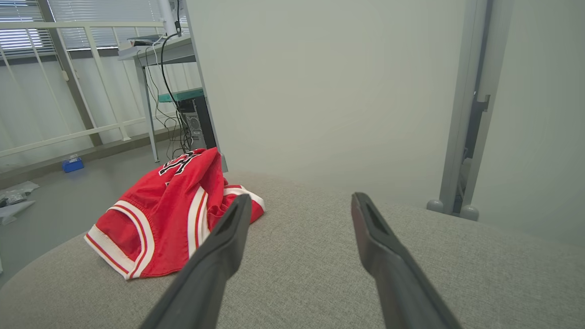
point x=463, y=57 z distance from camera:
19.2 in
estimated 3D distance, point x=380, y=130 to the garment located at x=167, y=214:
20.9 in
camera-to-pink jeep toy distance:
pink jeep toy not visible
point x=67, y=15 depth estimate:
73.1 in
